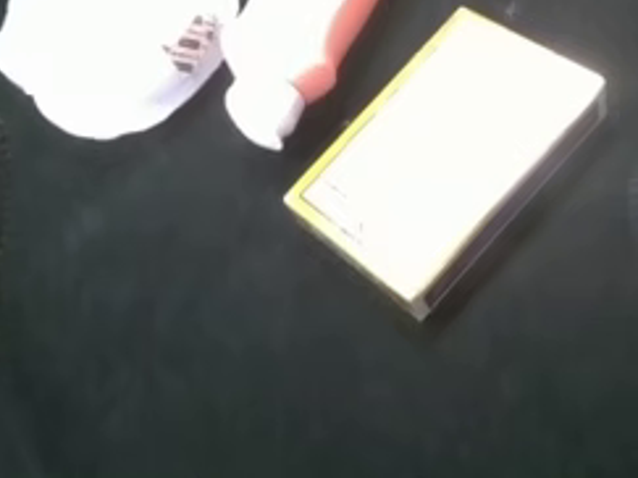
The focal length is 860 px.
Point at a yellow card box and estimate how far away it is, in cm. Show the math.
Position in the image: (429, 174)
Opposite edges: (350, 261), (541, 48)
Span in pixels = √((541 - 350)² + (261 - 48)²) = 286 px
Actual span ≈ 9.6 cm
Distance from the camera = focal length × actual span / span in pixels = 860 × 9.6 / 286 = 28.9 cm
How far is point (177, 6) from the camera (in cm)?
34.2
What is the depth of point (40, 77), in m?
0.35
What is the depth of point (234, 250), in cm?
31.5
